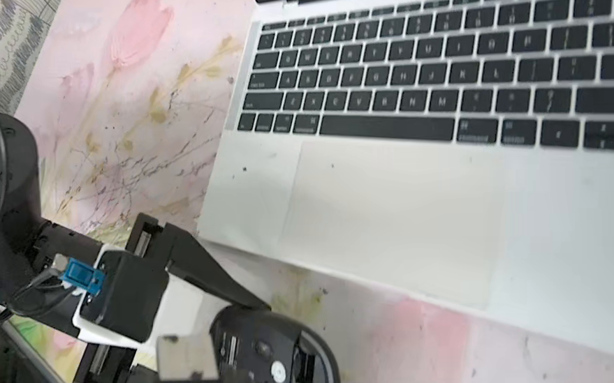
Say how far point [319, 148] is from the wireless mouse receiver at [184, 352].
286 mm
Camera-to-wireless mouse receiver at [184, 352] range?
95 mm
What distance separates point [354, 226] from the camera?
344 mm
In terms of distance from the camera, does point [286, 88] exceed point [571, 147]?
yep
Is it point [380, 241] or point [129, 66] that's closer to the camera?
point [380, 241]
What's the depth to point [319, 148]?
372 mm
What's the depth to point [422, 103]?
344 mm
